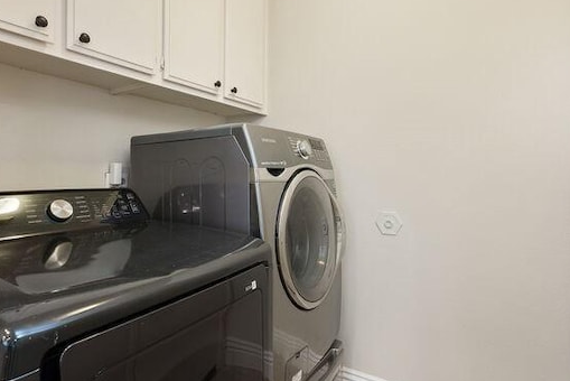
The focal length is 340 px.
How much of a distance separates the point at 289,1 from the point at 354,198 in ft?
4.11

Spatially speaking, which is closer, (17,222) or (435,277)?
(17,222)

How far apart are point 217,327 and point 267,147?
0.67 metres

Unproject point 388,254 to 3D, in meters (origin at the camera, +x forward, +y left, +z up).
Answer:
(1.83, -0.53, -0.33)

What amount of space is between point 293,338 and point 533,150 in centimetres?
126

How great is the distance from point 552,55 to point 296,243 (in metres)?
1.30

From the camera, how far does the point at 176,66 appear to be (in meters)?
1.44

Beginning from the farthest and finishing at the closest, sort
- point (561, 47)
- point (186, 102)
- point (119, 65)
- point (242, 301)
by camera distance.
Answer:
point (186, 102)
point (561, 47)
point (119, 65)
point (242, 301)

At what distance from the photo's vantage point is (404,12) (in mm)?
1753

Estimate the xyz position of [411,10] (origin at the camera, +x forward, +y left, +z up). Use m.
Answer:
(1.74, -0.63, 0.90)

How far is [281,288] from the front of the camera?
1252mm

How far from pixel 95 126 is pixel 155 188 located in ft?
1.31

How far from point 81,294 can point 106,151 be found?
44.7 inches

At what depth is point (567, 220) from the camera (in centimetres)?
147

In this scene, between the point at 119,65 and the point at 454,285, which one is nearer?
the point at 119,65

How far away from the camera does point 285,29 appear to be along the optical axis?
207cm

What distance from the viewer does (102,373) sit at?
1.81 ft

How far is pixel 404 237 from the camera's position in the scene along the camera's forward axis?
5.86 ft

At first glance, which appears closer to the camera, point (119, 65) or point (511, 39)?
point (119, 65)

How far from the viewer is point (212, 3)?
5.35 ft

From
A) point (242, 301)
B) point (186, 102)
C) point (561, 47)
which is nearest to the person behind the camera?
point (242, 301)

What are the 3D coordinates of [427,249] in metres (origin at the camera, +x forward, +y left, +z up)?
(1.74, -0.68, -0.28)

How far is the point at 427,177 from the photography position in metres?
1.73
